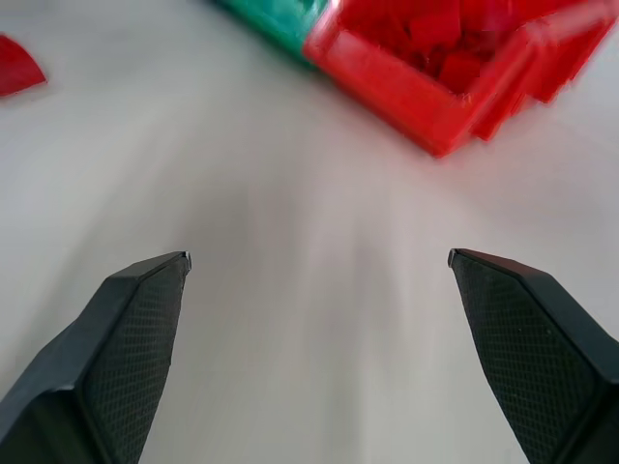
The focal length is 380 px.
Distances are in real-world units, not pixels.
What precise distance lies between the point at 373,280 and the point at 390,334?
27 mm

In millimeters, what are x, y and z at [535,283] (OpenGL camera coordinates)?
(44, -10, -72)

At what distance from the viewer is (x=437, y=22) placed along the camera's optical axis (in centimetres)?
25.5

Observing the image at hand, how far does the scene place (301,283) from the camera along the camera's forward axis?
6.86 inches

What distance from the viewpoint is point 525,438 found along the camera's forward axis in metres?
0.070

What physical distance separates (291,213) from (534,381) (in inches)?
5.81

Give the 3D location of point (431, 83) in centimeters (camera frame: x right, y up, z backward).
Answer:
(6.9, 8.0, -20.5)

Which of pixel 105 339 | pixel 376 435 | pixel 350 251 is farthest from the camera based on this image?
pixel 350 251

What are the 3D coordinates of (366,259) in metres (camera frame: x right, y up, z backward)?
(0.030, -0.014, -0.187)

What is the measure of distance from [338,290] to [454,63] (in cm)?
18.1

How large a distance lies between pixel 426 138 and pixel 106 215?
17.3 cm

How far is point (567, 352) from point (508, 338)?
0.61 inches

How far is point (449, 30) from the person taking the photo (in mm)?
255

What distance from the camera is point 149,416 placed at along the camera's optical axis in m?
0.075

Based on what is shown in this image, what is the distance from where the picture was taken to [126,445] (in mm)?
65

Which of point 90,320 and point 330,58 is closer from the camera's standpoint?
point 90,320

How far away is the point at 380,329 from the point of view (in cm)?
16.3

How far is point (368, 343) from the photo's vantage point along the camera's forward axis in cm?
15.9

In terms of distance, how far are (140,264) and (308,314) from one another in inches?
3.60

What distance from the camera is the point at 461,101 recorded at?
0.198m

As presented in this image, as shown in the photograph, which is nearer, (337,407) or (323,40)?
(337,407)

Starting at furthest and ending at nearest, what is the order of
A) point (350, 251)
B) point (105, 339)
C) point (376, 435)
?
point (350, 251), point (376, 435), point (105, 339)

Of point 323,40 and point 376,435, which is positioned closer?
point 376,435
